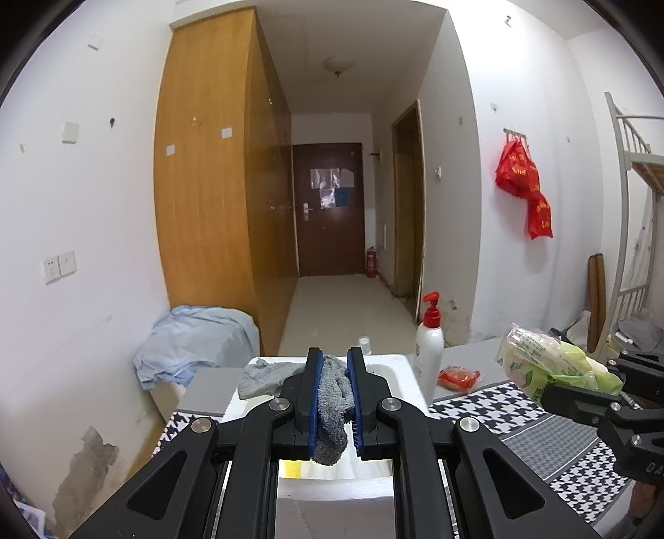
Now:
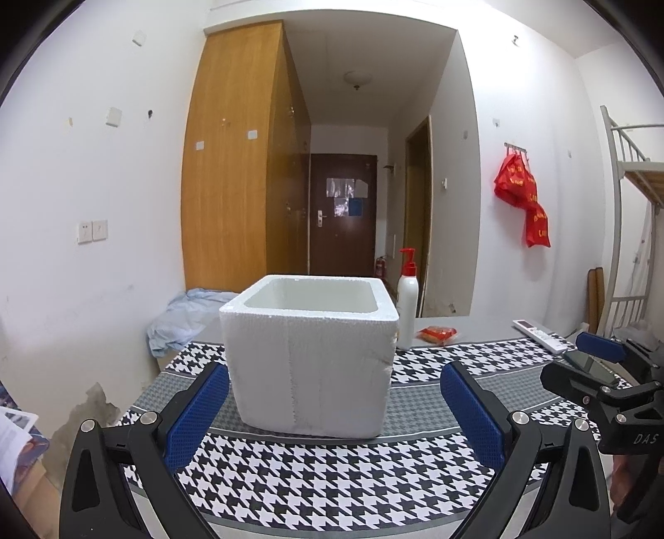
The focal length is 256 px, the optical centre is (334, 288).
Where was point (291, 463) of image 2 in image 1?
out of view
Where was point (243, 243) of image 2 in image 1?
[225, 253]
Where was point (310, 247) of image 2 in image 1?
[298, 242]
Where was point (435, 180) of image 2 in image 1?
[427, 169]
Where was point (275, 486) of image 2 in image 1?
out of view
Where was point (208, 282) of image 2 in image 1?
[192, 298]
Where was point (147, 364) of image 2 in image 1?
[138, 395]
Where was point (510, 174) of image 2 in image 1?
[512, 163]
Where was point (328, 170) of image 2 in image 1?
[311, 160]
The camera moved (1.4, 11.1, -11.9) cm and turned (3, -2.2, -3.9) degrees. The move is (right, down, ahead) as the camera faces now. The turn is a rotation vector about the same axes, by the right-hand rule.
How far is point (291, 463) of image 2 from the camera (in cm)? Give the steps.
Same point in image 1: out of view, so can't triangulate
Depth by eye ≈ 23.2 cm
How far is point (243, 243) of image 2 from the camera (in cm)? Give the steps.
Same point in image 1: (225, 253)
Lens distortion: too large to triangulate
Depth by eye ≈ 144.6 cm
